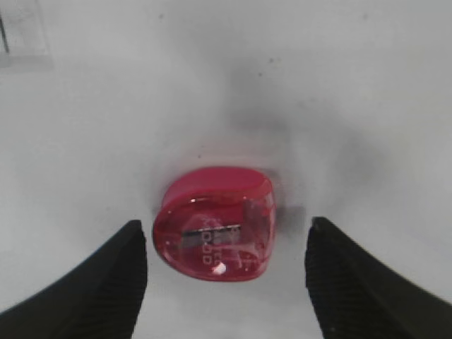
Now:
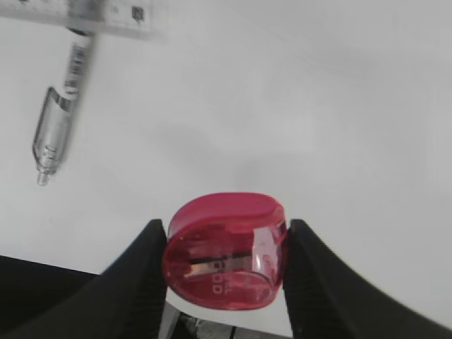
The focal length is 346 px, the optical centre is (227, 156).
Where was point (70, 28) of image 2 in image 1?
out of view
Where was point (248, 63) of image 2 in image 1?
[173, 67]
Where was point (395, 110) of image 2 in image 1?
[423, 90]
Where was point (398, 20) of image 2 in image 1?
out of view
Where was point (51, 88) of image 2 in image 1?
out of view
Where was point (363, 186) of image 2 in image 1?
[403, 218]
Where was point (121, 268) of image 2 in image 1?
on the gripper
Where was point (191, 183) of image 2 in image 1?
hidden
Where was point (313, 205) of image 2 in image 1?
hidden
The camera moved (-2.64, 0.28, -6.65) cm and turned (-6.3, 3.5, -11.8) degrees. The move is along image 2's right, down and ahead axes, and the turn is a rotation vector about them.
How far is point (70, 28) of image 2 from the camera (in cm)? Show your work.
Match in image 1: out of view, so can't triangulate
Depth by eye ≈ 15.7 cm
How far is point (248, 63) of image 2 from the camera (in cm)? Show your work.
Match in image 1: (173, 67)
Lens distortion: small
Corrected for the turn = (173, 67) rotated by (6.3, -3.5, 11.8) degrees = (173, 12)
Parallax in x = 173 - 248 = -75 px
Pixels from centre = 173 - 227 = -54 px
Depth = (focal length * move right - pixels from centre * move ahead) / parallax = (346 * (-2.64) - (-54) * (-6.65)) / (-75) = (-913.44 - 359.1) / (-75) = -1272.54 / (-75) = 17.0 cm
